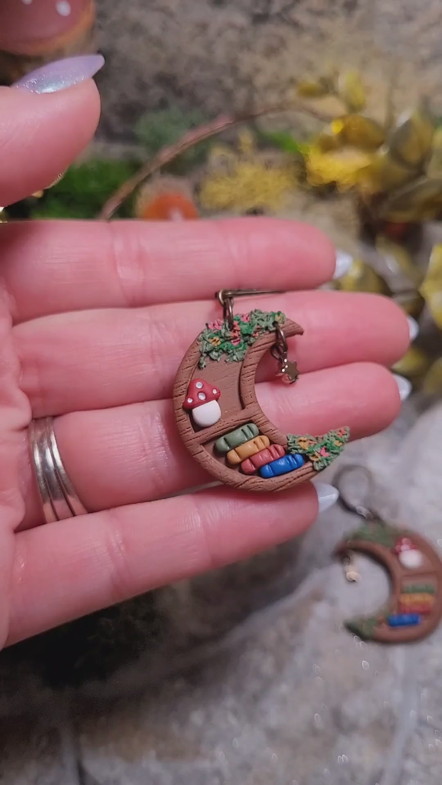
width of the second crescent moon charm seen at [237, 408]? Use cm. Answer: 2.4
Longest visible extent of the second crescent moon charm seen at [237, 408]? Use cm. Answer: 3.4
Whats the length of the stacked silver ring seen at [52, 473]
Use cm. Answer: 2.0
